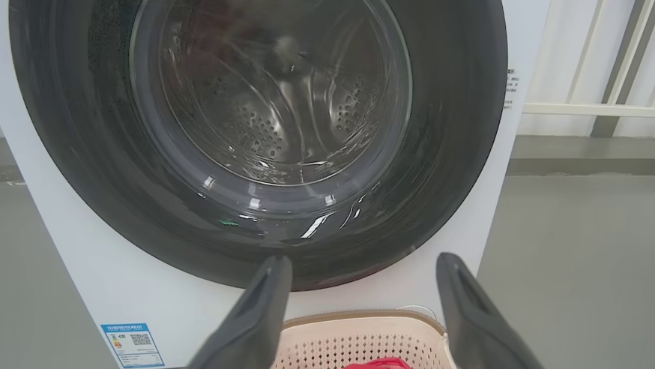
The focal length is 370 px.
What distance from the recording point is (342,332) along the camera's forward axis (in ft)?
1.833

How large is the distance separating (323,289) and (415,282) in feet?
0.461

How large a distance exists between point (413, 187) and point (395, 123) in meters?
0.081

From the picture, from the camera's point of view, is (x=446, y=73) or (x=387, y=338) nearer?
(x=446, y=73)

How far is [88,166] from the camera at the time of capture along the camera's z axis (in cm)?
39.8

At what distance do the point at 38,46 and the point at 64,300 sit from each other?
643 mm

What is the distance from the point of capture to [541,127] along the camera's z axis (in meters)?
1.491

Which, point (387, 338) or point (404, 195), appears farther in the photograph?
point (387, 338)

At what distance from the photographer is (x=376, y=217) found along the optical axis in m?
0.445

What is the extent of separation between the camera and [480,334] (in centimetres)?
6.9

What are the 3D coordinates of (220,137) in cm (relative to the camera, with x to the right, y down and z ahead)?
(-13.0, -5.6, 47.4)

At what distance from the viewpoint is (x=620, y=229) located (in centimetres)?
94.3

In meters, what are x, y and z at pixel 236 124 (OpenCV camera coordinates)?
(-0.110, -0.072, 0.469)

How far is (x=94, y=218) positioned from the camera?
464 millimetres

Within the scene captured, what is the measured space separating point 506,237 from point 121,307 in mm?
870

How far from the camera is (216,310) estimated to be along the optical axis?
547 mm

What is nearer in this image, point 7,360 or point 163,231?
point 163,231

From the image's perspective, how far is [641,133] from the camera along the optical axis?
143.4cm

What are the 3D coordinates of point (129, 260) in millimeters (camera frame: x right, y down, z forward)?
(-257, 101, 497)

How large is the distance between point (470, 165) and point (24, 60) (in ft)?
1.438

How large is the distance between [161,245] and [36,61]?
21.8cm
